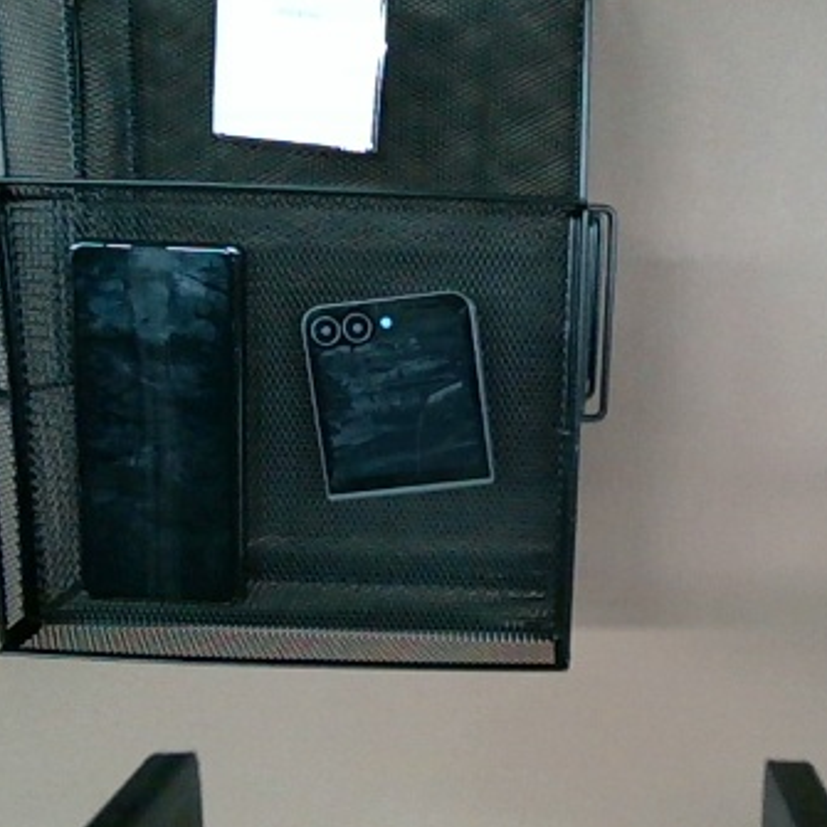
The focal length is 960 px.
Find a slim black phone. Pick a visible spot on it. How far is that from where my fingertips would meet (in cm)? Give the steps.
Where the fingertips would meet: pixel (491, 783), depth ~ 16.4 cm
Slim black phone: pixel (156, 322), depth ~ 45.1 cm
Forward = object depth - fingertip depth = 45.1 - 16.4 = 28.7 cm
Right of the fingertips ~ -17.7 cm
Down from the fingertips ~ -11.4 cm
Straight-line distance = sqrt(forward**2 + right**2 + down**2) = sqrt(28.7**2 + (-17.7)**2 + (-11.4)**2) = 35.6 cm
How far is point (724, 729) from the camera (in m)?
0.59
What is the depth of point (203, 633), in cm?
42.3
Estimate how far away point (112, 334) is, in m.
0.45
